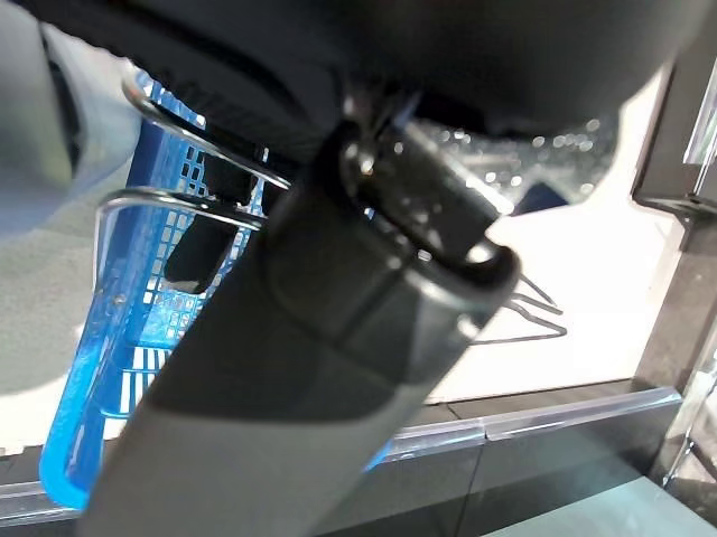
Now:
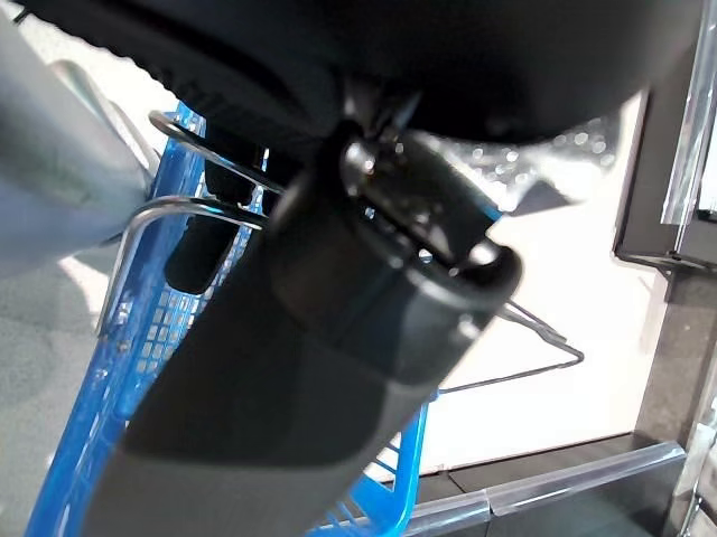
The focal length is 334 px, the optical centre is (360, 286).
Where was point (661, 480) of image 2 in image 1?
[654, 423]
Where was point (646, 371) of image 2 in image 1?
[652, 320]
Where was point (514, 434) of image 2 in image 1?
[513, 373]
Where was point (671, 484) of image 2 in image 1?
[664, 428]
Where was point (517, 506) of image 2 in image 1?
[510, 433]
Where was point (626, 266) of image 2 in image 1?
[643, 211]
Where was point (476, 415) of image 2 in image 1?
[477, 353]
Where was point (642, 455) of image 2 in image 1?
[638, 398]
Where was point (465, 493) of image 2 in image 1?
[462, 420]
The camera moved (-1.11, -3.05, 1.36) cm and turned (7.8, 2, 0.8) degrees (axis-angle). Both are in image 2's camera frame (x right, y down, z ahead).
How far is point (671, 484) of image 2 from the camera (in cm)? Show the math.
Match in image 1: (664, 428)
Lens distortion: small
Without the rotation = (664, 428) rotated by (-7.8, -2, -0.8) degrees = (665, 475)
Disparity in y = 475 - 484 = -9 px, too small to triangulate
Depth ~ 93.3 cm
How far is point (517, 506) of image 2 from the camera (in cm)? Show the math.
Match in image 1: (510, 433)
Lens distortion: small
Without the rotation = (510, 433) rotated by (-7.8, -2, -0.8) degrees = (509, 486)
Disparity in y = 486 - 506 = -20 px
Pixels from centre = 486 - 286 = 200 px
Depth = (focal length * move down - pixels from centre * move ahead) / disparity = (334 * (-3.05) - 200 * 1.36) / (-20) = (-1018.7 - 272) / (-20) = -1290.7 / (-20) = 64.5 cm
